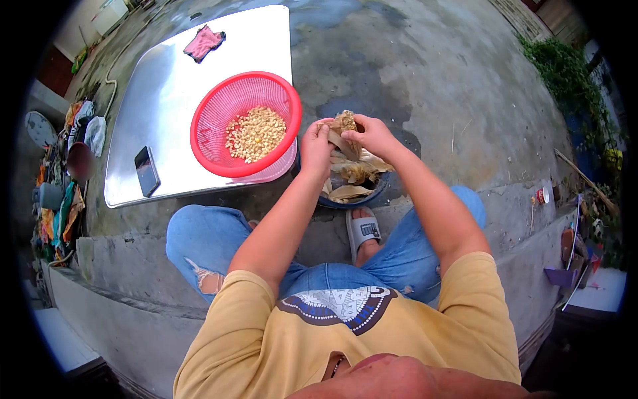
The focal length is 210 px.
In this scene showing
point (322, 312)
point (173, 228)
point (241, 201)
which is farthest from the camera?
point (241, 201)

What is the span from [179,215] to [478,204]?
59.4cm

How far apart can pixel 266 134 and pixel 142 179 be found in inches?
16.32

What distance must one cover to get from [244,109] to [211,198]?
2.225 feet

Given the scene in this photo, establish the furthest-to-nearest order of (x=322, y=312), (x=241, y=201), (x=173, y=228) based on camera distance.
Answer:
(x=241, y=201) → (x=173, y=228) → (x=322, y=312)

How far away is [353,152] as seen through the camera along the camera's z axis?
0.504 meters

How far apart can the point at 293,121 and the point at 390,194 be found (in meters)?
0.741

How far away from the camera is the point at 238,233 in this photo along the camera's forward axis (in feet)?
1.218

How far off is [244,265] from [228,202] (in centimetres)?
73.2

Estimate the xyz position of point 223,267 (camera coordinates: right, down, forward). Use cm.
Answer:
(-18.2, 13.3, 32.9)

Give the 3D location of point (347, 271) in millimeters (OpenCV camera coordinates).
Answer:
(56, 164, 418)

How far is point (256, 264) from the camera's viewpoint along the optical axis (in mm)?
312

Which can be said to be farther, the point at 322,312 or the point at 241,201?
the point at 241,201

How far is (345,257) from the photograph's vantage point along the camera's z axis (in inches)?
29.12

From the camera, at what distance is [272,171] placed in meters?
0.476

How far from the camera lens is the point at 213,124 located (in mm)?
438

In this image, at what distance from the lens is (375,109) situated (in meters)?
1.045

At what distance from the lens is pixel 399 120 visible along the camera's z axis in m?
1.055

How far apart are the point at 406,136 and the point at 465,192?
2.541 feet

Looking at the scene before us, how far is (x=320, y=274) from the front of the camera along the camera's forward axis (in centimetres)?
40.8

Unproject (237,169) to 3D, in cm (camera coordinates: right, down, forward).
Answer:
(-16.3, -5.0, 36.9)

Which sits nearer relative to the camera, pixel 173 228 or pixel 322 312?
pixel 322 312
